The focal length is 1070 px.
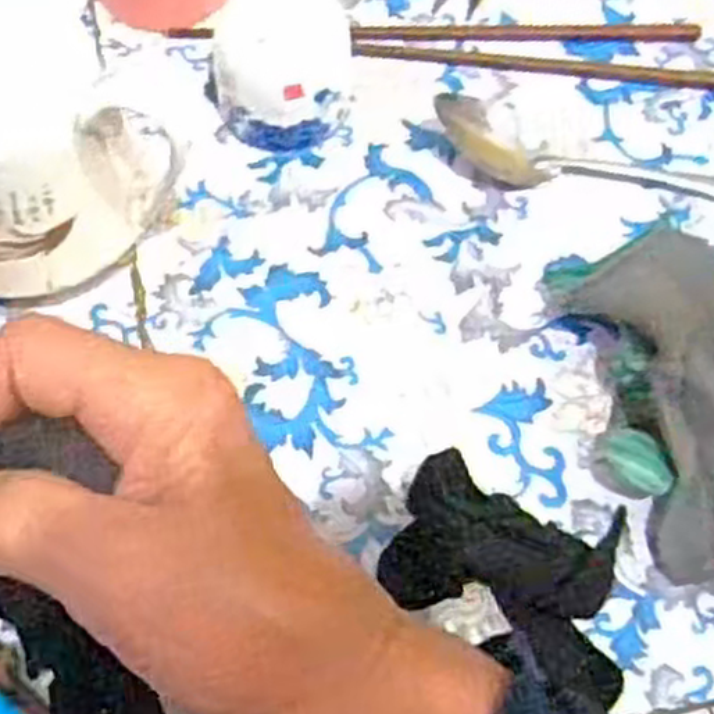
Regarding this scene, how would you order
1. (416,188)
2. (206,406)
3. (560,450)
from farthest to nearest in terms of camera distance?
1. (416,188)
2. (560,450)
3. (206,406)

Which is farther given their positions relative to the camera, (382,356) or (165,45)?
(165,45)

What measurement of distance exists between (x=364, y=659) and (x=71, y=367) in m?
0.109

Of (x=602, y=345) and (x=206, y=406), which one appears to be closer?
(x=206, y=406)

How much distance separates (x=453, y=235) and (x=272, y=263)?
0.078 metres

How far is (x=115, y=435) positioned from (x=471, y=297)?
0.201m

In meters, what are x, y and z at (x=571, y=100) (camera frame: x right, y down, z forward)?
(0.098, -0.117, 0.492)

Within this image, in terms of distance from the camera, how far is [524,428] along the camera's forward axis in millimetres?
419

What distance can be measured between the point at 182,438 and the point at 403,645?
8.1 cm

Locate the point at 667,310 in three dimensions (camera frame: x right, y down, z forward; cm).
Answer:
(11.3, -1.7, 40.0)

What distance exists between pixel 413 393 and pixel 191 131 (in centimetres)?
16.3

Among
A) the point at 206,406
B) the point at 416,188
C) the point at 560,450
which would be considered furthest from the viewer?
the point at 416,188

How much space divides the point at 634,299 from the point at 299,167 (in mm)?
160

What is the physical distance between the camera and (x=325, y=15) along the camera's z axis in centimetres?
45.8

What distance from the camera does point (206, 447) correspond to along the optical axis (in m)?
0.277

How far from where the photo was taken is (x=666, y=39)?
0.511 metres

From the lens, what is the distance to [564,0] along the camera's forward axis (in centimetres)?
52.2

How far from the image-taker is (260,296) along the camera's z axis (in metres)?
0.442

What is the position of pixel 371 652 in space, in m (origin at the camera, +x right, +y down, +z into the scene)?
(0.004, 0.077, 0.283)

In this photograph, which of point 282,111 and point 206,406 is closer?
point 206,406

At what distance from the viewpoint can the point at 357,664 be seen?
280 mm

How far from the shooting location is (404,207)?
0.463m

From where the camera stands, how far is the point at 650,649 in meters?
0.380
